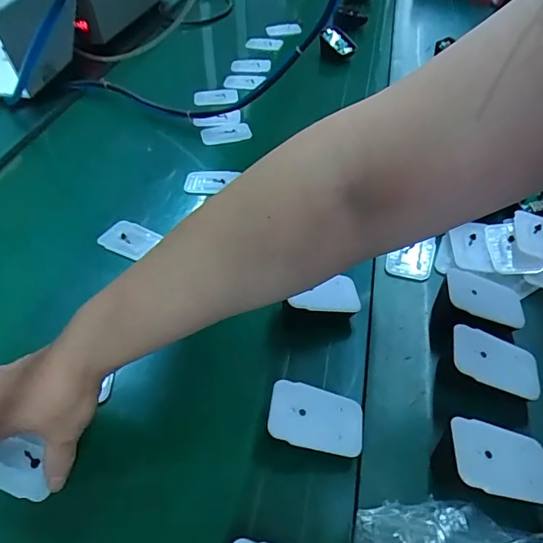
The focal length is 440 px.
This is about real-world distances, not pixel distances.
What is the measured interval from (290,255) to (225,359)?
0.595 feet

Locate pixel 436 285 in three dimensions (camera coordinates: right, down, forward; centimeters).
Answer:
(16.1, 1.4, 43.1)

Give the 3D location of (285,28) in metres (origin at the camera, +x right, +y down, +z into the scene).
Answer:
(0.029, -0.508, 0.923)

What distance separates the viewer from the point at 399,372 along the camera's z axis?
14.39 inches

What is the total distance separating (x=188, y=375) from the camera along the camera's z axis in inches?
15.06

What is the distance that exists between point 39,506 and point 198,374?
0.484 ft

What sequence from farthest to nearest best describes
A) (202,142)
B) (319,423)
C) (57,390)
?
(202,142) → (319,423) → (57,390)

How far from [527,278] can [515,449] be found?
0.183 m

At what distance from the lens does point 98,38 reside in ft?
2.962

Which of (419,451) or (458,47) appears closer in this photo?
(458,47)

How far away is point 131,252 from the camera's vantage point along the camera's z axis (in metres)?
0.482

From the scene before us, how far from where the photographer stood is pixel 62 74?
2.650ft

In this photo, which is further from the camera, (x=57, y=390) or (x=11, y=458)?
(x=11, y=458)

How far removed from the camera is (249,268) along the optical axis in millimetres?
241

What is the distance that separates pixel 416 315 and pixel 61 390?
11.71 inches

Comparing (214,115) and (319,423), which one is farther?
(214,115)

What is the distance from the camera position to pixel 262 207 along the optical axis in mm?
223

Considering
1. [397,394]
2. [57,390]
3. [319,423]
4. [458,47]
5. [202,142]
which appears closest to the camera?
[458,47]

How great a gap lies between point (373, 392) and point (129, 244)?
0.995ft

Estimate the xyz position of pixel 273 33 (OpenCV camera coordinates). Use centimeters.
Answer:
(0.5, -49.7, 92.0)

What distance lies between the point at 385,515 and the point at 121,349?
0.199 metres

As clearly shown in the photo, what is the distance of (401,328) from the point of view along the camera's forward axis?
39.7cm

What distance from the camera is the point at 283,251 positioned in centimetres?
23.6
